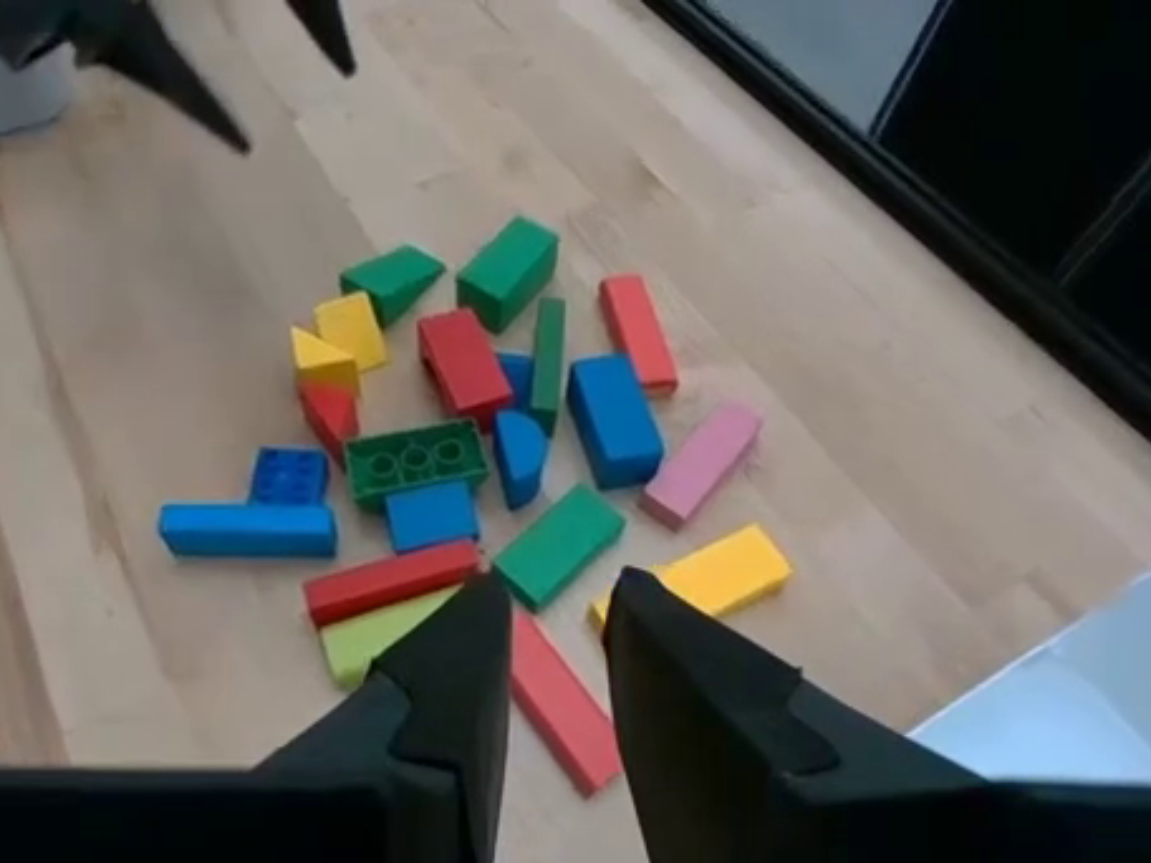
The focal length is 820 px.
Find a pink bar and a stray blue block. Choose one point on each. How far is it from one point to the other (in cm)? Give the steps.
Pink bar: at (718, 445), depth ≈ 40.4 cm
Stray blue block: at (622, 440), depth ≈ 38.5 cm
Offset across the image ≈ 5.1 cm
Depth offset = 40.4 - 38.5 = 1.9 cm
Distance = √(offset across the image² + depth offset²) = √(5.1² + 1.9²) = 5.4 cm
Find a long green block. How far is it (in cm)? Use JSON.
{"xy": [548, 316], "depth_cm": 43.3}
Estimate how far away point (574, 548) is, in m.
0.370
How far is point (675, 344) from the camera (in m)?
0.456
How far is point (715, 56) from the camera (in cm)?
59.7
